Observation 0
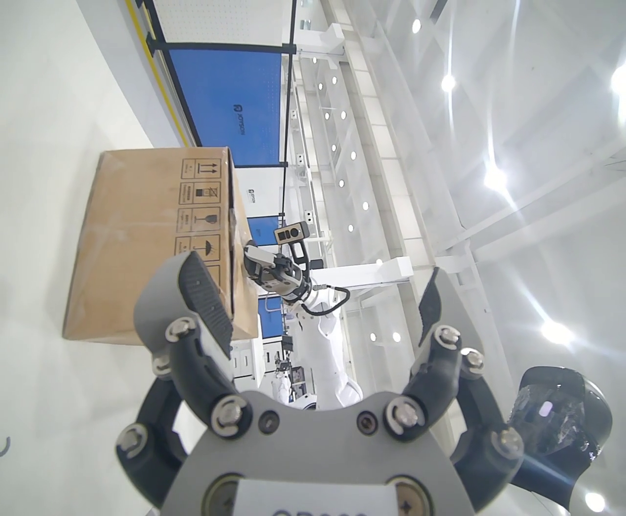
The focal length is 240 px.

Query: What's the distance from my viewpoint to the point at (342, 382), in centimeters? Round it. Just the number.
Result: 52
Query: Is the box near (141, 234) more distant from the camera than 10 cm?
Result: yes
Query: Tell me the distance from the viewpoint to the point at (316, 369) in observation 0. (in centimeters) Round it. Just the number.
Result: 51
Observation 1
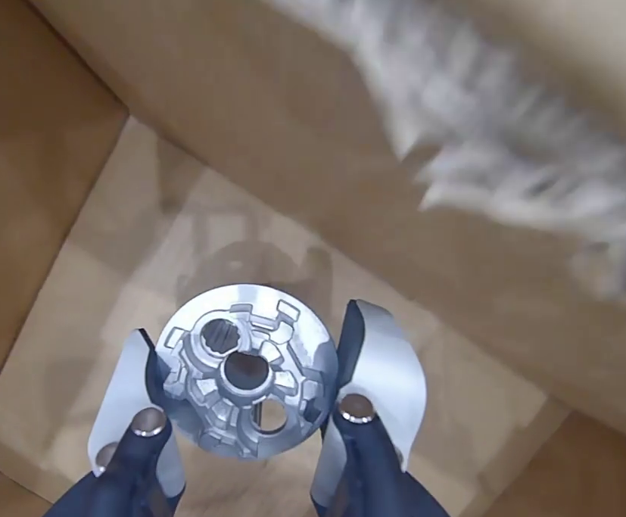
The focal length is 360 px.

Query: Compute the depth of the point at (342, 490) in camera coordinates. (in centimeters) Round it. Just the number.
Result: 7
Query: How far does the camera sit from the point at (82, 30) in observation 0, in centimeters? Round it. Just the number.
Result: 24
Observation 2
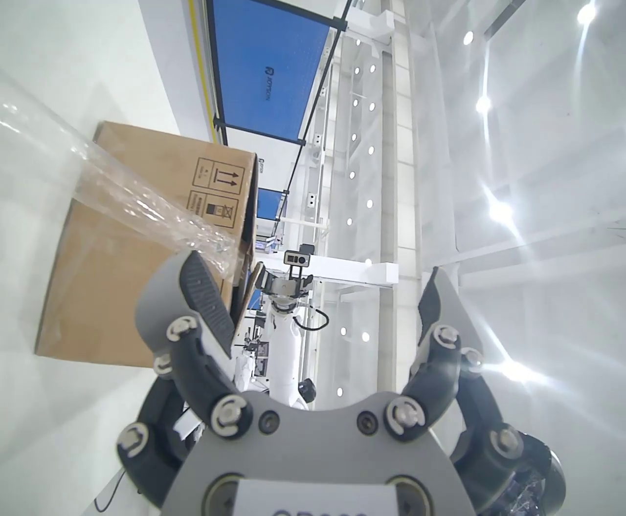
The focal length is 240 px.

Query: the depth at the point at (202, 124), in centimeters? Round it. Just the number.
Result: 243
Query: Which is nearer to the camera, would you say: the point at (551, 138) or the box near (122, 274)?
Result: box near (122, 274)
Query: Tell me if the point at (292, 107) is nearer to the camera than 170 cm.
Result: no
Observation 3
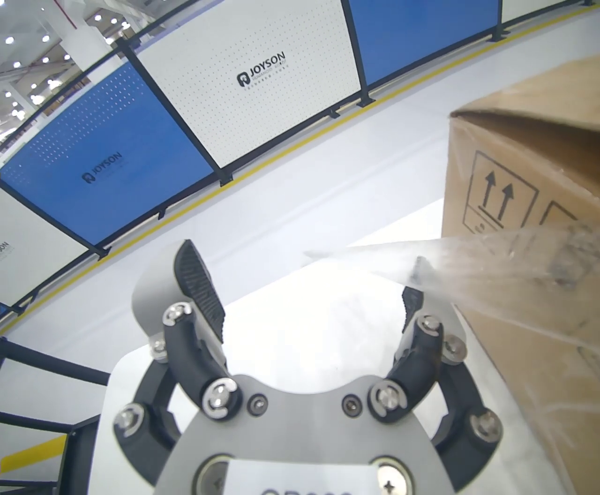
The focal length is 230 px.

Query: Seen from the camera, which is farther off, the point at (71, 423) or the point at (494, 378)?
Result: point at (71, 423)
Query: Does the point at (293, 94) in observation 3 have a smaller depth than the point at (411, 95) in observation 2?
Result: yes
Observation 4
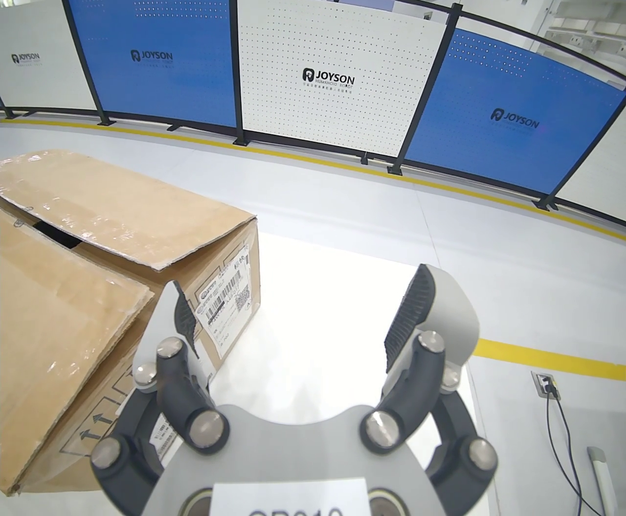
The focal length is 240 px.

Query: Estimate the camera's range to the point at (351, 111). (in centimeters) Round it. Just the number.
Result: 191
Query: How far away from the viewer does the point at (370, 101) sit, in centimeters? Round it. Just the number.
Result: 182
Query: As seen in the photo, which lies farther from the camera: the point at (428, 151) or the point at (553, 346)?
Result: point at (428, 151)
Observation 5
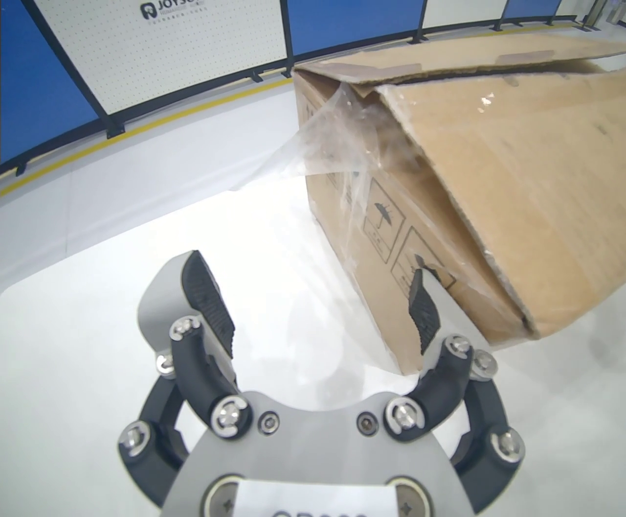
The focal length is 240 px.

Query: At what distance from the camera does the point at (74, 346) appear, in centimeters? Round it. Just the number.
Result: 24
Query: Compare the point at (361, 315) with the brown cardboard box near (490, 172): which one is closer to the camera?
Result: brown cardboard box near (490, 172)
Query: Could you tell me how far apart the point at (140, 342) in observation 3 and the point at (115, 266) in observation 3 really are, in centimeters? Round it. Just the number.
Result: 105
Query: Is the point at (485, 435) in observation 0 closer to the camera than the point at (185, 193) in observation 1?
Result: yes
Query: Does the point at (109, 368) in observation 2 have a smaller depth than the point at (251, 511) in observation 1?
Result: no
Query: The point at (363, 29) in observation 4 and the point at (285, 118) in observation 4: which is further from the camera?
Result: point at (285, 118) in observation 4
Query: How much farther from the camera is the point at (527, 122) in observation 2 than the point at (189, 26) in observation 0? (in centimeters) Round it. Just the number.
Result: 183
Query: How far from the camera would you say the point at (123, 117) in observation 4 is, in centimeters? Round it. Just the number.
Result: 220
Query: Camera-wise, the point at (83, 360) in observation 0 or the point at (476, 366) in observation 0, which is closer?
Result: point at (476, 366) in observation 0
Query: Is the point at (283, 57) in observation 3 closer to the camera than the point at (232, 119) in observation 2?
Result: yes
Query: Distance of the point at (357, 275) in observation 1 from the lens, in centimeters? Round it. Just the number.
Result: 20
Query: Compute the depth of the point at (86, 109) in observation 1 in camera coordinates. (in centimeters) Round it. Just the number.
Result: 15
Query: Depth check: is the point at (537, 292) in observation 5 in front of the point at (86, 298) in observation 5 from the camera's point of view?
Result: yes
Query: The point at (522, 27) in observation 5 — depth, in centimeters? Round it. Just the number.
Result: 273
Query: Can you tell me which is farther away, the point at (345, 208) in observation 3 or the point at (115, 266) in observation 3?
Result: point at (115, 266) in observation 3
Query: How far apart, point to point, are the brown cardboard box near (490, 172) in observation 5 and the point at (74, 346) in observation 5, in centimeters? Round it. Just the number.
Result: 39
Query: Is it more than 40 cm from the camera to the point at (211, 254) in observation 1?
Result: no
